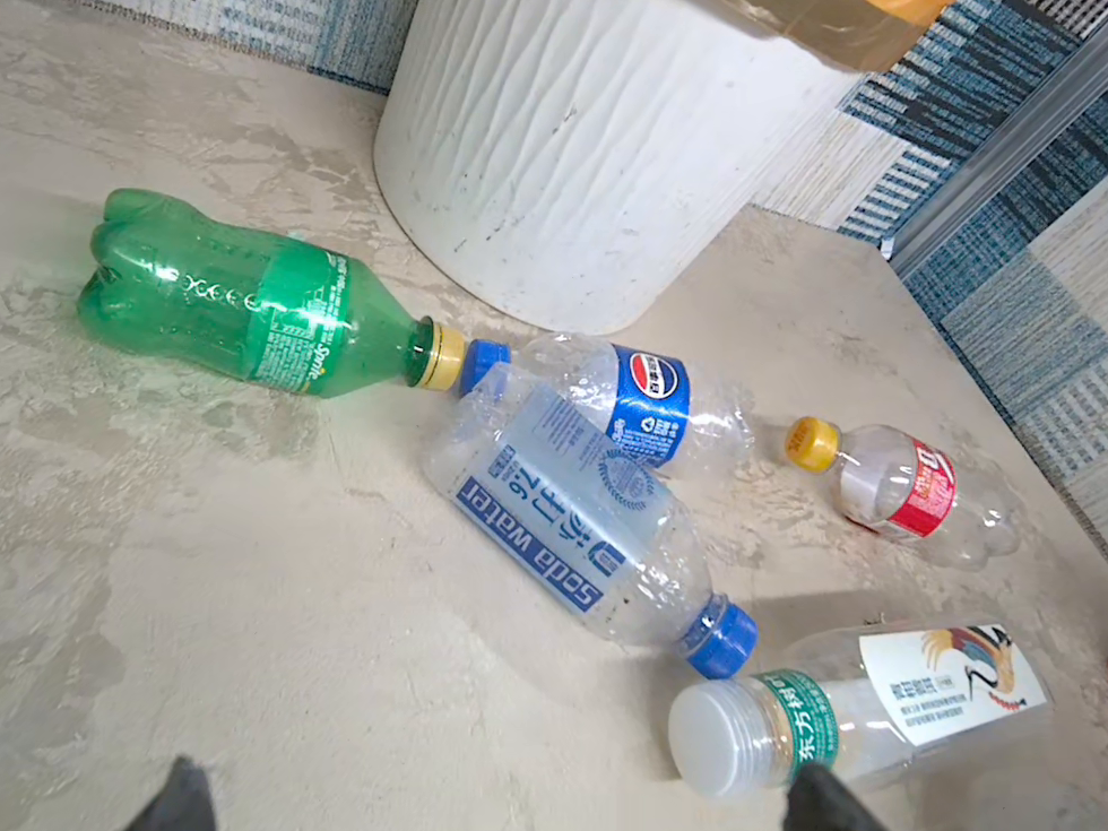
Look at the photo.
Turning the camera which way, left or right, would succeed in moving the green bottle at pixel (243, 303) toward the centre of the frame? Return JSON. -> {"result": "left"}
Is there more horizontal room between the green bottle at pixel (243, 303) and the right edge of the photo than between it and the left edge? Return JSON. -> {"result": "yes"}
